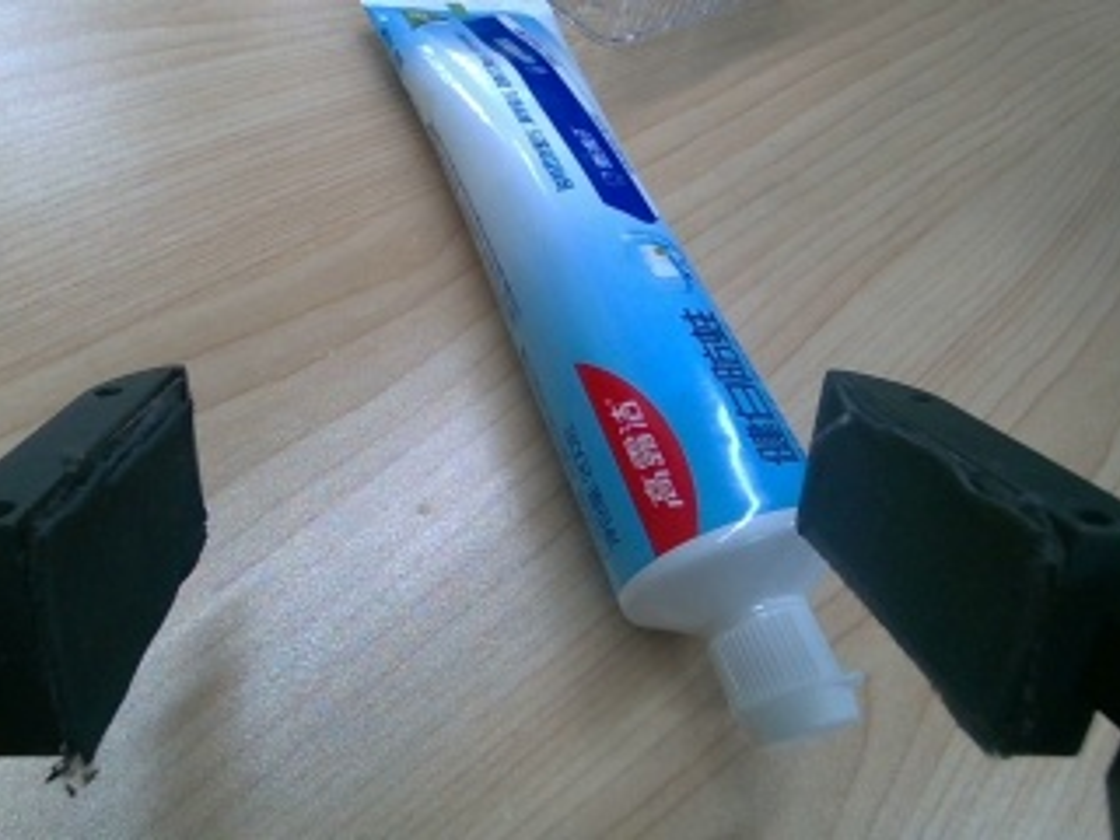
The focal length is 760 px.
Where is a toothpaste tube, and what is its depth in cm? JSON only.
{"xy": [684, 460], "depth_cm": 11.6}
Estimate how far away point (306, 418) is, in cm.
14.9
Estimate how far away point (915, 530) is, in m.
0.08
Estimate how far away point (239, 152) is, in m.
0.19
